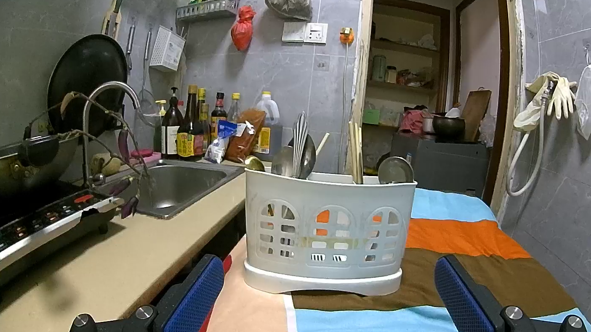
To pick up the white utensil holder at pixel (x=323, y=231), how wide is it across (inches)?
6.8 in

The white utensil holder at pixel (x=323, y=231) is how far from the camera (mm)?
251 mm

